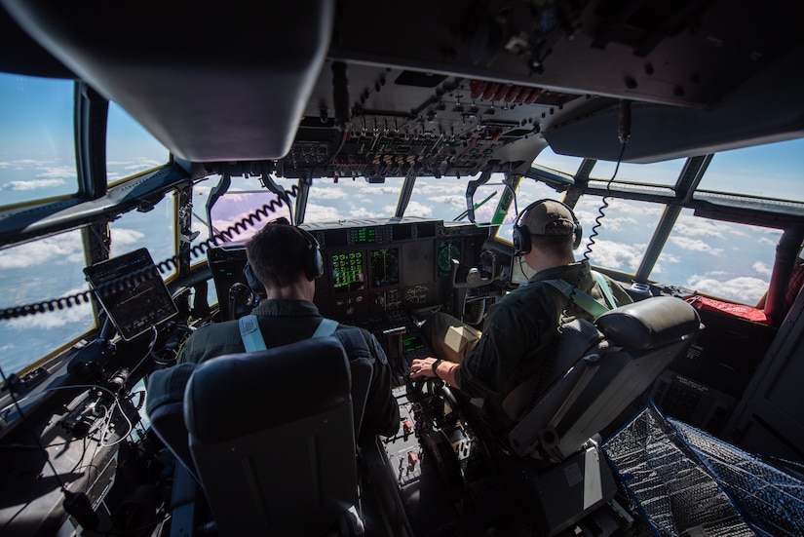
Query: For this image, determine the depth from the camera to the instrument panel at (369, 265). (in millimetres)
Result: 1859 millimetres or so.
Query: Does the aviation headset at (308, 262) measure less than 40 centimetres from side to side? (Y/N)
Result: Y.
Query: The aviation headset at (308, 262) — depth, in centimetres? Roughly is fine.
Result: The camera is 100 centimetres from the aviation headset at (308, 262).
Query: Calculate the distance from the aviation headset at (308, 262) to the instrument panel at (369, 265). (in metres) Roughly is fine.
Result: I'd say 0.86 metres.
